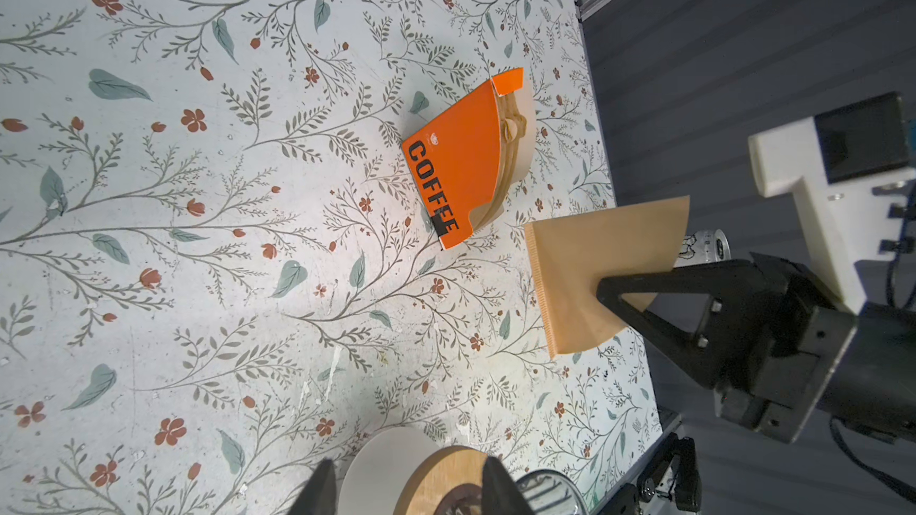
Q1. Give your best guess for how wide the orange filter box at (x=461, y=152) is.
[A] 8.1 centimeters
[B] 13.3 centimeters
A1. [A]

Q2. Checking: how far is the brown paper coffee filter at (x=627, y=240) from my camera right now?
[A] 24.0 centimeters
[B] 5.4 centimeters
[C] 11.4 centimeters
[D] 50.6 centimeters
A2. [A]

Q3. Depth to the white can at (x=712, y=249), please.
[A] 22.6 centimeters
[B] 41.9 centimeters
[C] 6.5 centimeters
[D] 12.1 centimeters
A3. [B]

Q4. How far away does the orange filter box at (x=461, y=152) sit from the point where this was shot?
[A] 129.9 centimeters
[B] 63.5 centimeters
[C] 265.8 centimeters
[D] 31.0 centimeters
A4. [D]

